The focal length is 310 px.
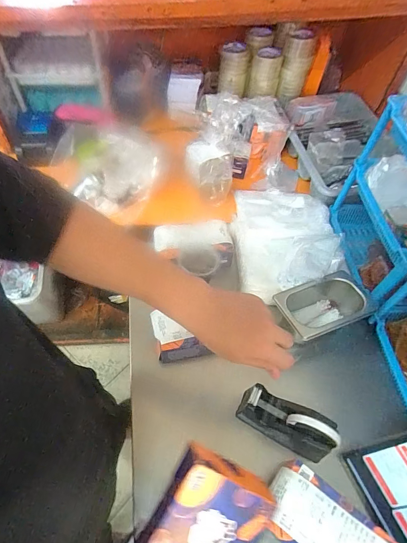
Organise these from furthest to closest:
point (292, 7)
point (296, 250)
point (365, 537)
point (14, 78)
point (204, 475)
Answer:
point (14, 78), point (292, 7), point (296, 250), point (365, 537), point (204, 475)

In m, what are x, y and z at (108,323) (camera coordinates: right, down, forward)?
(-0.503, 0.269, 1.550)

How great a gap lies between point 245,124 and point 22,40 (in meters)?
0.737

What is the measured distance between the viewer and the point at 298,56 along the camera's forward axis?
42.31 inches

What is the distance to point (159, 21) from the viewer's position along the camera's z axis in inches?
31.90

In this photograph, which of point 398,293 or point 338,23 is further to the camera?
point 338,23

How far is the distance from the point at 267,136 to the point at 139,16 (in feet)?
1.572

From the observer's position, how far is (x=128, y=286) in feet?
1.290

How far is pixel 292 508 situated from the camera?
0.465m

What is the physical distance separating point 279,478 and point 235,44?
1246 mm

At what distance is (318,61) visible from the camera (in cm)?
122.0

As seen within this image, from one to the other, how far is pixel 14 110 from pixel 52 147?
0.609ft

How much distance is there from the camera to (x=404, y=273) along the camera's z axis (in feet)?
2.003

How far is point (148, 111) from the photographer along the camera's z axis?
1.234 m

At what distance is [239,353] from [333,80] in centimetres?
130.8

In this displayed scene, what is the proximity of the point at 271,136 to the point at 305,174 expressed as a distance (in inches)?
6.49

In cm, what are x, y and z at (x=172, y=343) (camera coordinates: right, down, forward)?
(-6.7, 14.5, 60.7)

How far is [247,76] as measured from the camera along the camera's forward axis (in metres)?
1.128

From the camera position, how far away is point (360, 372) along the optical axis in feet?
2.255

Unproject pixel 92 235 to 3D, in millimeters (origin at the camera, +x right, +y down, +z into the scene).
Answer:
(-135, -42, 359)

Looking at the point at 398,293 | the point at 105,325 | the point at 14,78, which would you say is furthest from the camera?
the point at 105,325

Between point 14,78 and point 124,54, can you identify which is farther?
point 124,54

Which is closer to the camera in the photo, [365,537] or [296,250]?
[365,537]
